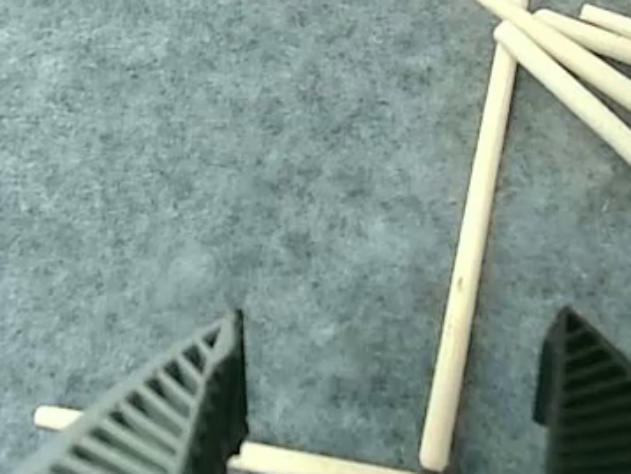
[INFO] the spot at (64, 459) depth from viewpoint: 9.3 cm.
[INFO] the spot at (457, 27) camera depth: 19.7 cm.
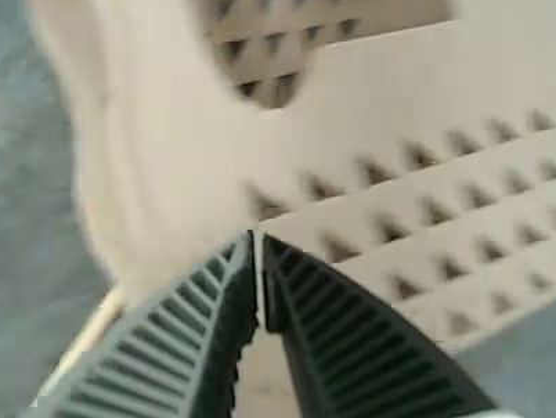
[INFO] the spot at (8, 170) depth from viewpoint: 20.3 cm.
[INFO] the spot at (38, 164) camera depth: 20.6 cm.
